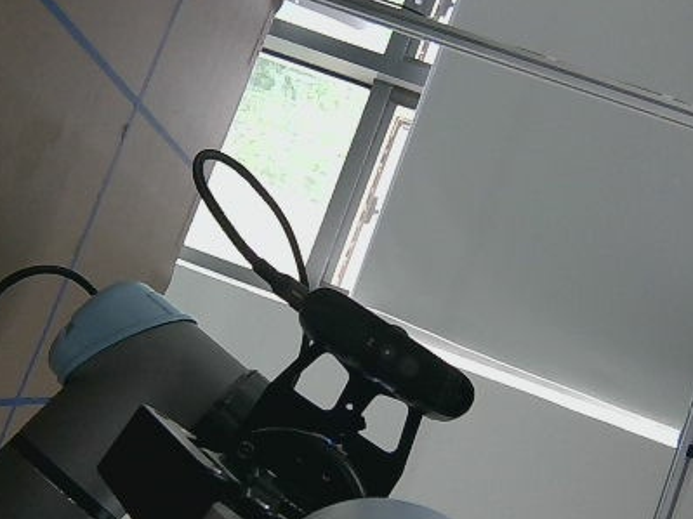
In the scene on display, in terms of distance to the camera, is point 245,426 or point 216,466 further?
point 245,426

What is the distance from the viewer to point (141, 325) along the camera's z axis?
451 millimetres

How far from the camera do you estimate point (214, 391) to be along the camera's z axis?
0.449 m

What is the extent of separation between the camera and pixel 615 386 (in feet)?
8.351

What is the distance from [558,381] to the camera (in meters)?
2.561

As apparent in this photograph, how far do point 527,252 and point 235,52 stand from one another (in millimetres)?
1527

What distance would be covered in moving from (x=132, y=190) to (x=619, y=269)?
74.14 inches

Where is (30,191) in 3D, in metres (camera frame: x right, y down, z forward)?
(-0.327, -0.070, 0.840)

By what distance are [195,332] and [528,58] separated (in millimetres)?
1076

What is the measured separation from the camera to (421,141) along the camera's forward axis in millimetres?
2654

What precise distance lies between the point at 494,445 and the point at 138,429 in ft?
7.262

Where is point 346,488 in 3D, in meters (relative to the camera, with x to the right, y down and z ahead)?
(0.000, 0.092, 0.319)

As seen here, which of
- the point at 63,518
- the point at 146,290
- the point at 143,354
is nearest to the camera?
the point at 63,518

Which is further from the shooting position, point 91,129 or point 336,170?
point 336,170

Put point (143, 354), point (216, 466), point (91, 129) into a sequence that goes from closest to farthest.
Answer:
1. point (216, 466)
2. point (143, 354)
3. point (91, 129)

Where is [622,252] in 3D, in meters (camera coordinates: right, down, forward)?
(0.884, -0.022, 2.583)

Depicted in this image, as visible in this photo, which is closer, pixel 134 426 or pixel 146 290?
pixel 134 426

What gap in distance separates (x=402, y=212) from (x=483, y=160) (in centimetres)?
31.3

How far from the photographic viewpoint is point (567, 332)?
2.571 meters

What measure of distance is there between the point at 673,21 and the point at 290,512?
111.02 inches

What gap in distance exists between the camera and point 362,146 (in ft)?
9.273

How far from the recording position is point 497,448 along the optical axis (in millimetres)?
2365

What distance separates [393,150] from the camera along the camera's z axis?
2.831 metres
